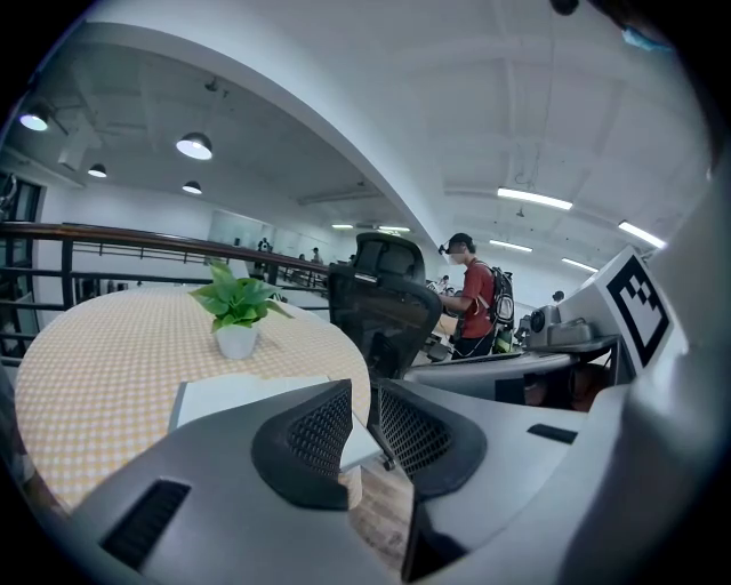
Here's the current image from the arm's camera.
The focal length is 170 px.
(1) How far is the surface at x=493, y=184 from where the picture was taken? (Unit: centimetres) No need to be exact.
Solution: 266 cm.
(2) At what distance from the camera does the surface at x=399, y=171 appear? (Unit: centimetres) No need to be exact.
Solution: 194 cm.
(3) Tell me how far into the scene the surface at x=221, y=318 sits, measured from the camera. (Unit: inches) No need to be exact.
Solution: 11 in.
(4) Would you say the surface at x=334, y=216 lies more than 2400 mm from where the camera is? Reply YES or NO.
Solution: YES.
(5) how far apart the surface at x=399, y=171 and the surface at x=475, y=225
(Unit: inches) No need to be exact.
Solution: 147 in.
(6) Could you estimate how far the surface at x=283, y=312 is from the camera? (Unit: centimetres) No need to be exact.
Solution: 38 cm.
